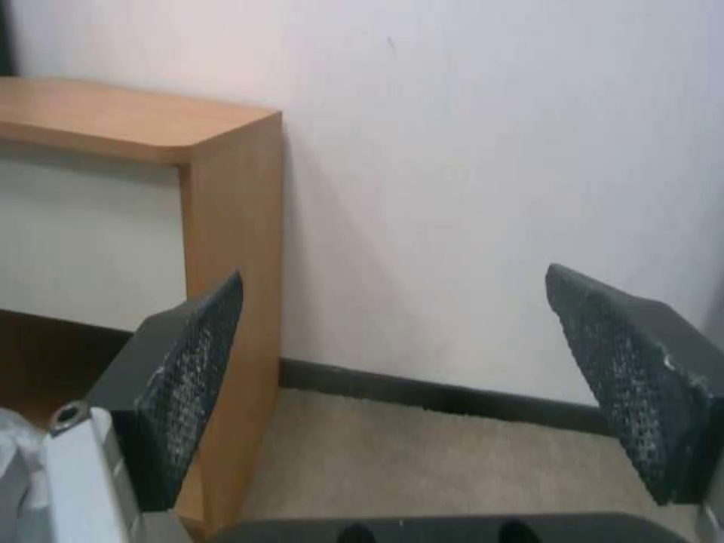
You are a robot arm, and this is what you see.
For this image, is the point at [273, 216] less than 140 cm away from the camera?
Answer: yes
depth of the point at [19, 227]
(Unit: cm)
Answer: I'd say 37.8 cm.
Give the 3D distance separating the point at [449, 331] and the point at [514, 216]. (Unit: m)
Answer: ~0.213 m
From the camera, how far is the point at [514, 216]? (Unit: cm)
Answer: The point at [514, 216] sits about 68.1 cm away.
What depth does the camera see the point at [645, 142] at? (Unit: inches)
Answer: Around 24.9 in.
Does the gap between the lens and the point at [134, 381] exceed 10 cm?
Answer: no
